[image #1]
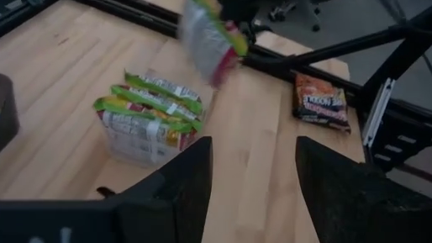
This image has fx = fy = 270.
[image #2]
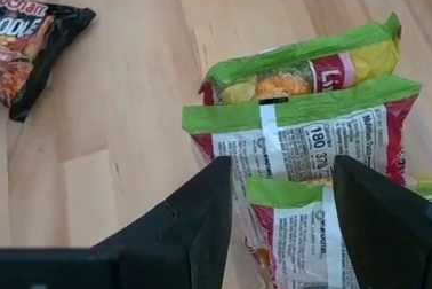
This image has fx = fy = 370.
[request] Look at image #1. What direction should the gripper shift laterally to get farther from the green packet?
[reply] right
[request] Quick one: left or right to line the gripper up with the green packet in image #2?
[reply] right
